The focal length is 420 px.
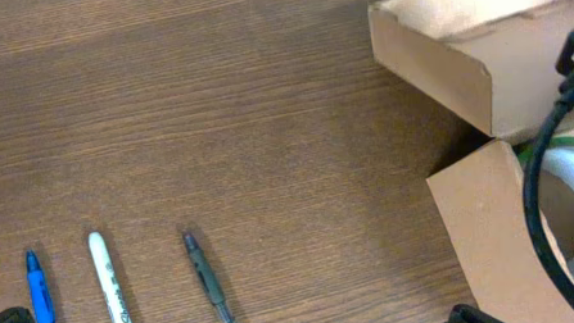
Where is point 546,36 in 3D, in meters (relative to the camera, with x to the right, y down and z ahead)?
(0.187, -0.090, 0.324)

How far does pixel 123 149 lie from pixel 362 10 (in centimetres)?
21.8

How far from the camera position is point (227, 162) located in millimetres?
313

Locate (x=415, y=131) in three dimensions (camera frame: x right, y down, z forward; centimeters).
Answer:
(9.4, -2.2, 32.2)

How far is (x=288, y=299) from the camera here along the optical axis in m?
0.290

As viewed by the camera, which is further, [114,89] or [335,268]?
[114,89]

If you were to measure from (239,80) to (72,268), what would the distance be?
19.1 centimetres

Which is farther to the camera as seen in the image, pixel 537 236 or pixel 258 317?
pixel 258 317

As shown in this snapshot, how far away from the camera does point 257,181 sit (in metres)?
0.310

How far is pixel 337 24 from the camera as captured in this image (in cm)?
34.2

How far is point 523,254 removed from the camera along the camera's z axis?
23.0 centimetres

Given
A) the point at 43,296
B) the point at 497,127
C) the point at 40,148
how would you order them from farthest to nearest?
the point at 40,148 > the point at 43,296 > the point at 497,127

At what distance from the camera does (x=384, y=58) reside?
31.7cm

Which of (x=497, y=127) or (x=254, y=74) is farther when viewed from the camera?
(x=254, y=74)

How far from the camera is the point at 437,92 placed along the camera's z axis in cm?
26.7

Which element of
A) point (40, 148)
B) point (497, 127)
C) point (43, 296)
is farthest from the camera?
point (40, 148)

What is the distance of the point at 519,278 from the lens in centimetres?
23.9

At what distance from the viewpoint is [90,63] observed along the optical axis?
32.9 cm

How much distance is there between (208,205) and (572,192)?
0.848ft

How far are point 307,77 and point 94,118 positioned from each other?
171 millimetres

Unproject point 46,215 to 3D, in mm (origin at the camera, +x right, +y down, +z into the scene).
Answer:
(-183, 41, 298)

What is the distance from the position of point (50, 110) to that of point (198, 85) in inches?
4.76

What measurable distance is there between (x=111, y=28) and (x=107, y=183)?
131 mm
